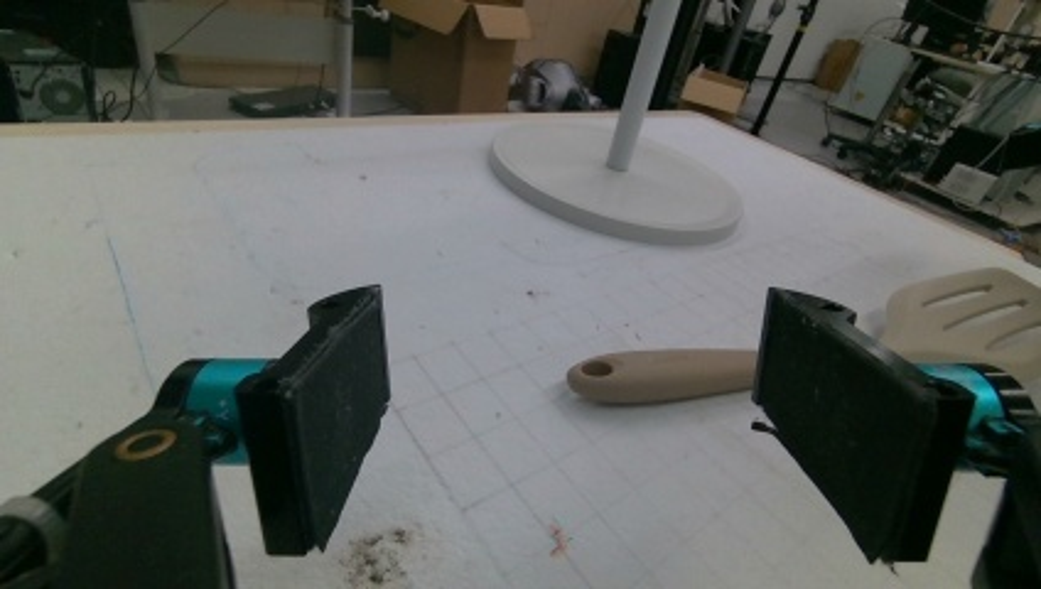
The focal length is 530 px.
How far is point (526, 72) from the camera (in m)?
2.58
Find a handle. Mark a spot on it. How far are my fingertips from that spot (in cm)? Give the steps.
Where the fingertips would meet: pixel (566, 329), depth ≈ 11.4 cm
Handle: pixel (664, 374), depth ≈ 22.6 cm
Ahead = object depth − fingertip depth = 22.6 − 11.4 = 11.2 cm
Right of the fingertips ≈ 5.1 cm
Down from the fingertips ≈ 2.6 cm
Total distance = √(ahead² + right² + down²) = √(11.2² + 5.1² + 2.6²) = 12.6 cm
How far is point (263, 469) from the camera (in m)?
0.07
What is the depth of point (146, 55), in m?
1.57
